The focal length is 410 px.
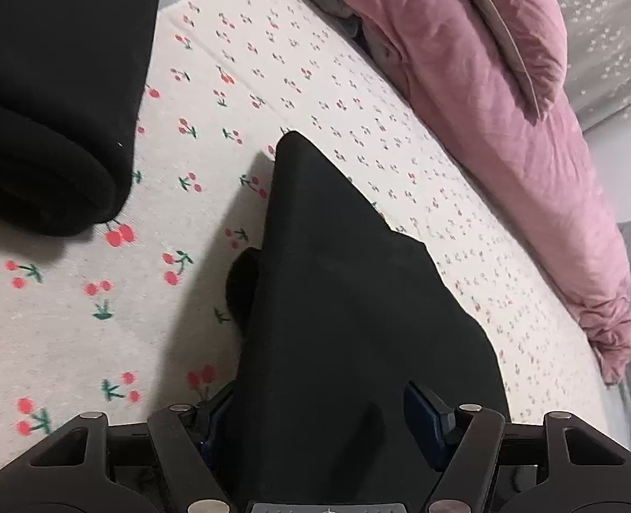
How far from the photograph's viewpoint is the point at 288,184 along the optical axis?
0.610 ft

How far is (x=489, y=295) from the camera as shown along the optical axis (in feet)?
1.414

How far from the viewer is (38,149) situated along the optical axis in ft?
0.265

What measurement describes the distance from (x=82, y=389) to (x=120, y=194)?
58mm

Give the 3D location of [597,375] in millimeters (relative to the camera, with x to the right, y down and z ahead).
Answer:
(791, 319, 919)

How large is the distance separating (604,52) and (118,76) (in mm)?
2750

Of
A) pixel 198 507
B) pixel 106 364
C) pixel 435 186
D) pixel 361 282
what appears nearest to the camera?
pixel 198 507

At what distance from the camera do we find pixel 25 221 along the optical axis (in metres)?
0.103

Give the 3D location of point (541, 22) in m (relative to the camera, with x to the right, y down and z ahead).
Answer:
(0.333, -0.362, 0.477)

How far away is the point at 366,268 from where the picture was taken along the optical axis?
0.657 ft

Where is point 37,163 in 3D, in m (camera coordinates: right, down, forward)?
(-0.069, -0.024, 0.083)

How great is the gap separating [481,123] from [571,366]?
49.0 centimetres

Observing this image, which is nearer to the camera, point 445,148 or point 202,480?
point 202,480

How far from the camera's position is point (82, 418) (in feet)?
0.285

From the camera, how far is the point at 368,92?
0.434 metres

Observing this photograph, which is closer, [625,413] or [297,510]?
[297,510]

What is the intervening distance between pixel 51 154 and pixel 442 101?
558 mm

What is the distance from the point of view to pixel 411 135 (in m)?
0.477

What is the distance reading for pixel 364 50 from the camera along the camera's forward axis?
0.541 meters

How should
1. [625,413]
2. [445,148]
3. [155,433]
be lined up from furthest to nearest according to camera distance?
[625,413], [445,148], [155,433]

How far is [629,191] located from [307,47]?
236.2 cm

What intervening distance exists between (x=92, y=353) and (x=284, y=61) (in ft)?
0.927

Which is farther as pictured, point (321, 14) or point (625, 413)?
point (625, 413)
